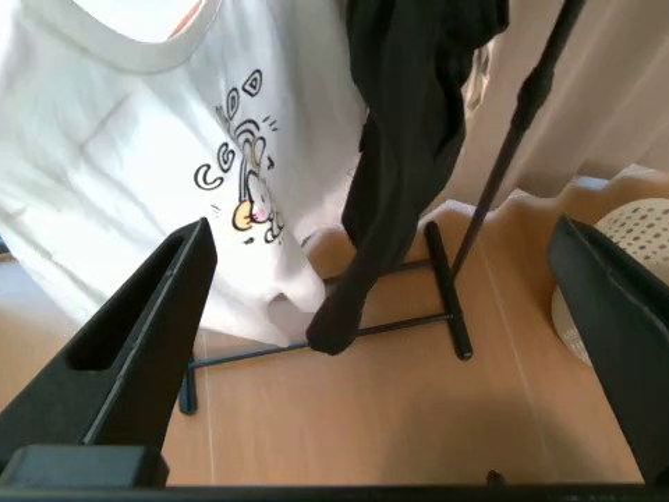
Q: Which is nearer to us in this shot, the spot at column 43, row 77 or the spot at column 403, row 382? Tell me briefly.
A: It's the spot at column 43, row 77.
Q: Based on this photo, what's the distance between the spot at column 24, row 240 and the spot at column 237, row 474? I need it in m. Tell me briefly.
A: I get 1.01m.
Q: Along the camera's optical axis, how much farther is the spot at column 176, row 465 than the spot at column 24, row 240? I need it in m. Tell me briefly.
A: 0.84m more distance.
